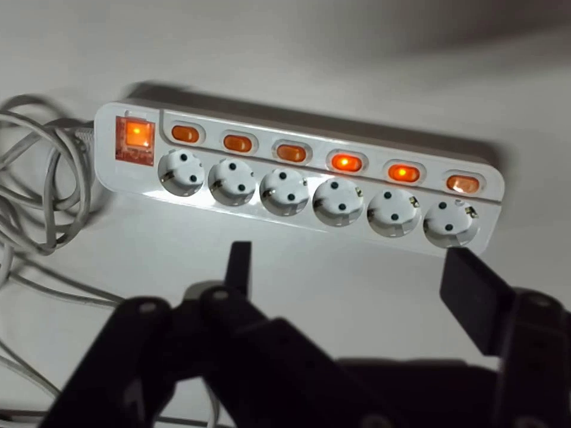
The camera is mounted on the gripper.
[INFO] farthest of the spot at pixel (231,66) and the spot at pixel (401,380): the spot at pixel (231,66)
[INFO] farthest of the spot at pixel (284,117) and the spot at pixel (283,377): the spot at pixel (284,117)
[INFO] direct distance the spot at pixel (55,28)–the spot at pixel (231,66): 153 mm
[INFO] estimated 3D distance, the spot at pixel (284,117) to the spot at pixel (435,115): 118 mm
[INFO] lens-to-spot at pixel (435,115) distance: 340 mm
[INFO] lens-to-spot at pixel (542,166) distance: 343 mm
